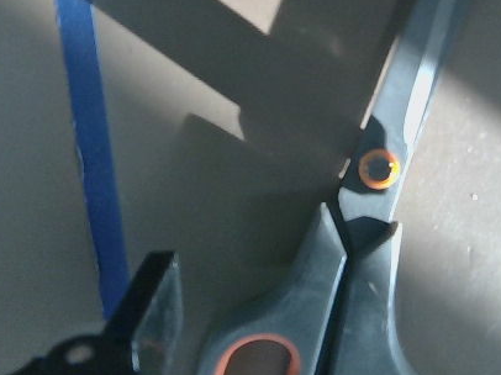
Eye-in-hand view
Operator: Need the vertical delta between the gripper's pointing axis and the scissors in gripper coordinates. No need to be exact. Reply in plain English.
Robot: In the wrist view, the vertical jog that puts the tool tip in line with the scissors is 1 cm down.
